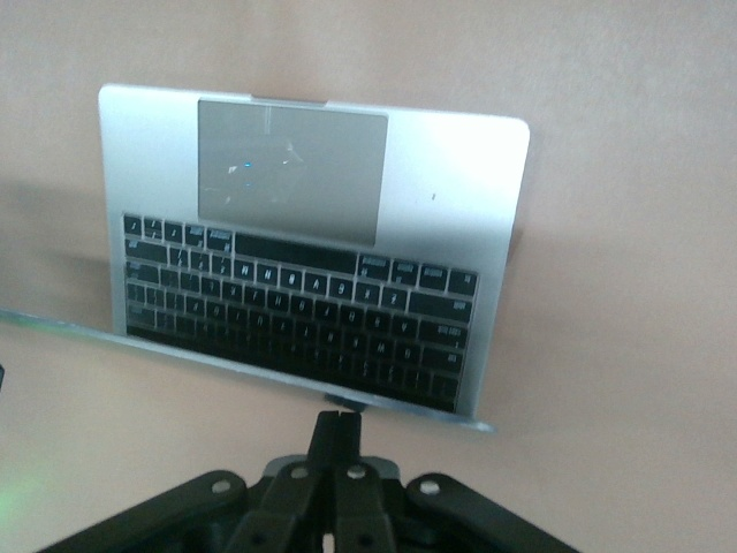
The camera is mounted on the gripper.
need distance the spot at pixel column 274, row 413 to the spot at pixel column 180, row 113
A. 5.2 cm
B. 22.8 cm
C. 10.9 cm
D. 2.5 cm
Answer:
B
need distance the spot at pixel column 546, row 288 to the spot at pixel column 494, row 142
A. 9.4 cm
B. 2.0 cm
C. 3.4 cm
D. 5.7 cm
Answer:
A
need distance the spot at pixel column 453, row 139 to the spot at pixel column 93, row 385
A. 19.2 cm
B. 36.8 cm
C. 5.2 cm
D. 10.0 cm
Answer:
B
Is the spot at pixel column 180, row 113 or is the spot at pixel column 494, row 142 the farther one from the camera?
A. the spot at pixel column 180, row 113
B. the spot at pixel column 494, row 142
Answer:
A
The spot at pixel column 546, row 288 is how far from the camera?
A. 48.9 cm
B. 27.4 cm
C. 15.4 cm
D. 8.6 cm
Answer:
B
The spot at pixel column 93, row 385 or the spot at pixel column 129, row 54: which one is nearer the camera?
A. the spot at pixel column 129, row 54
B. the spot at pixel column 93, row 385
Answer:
A
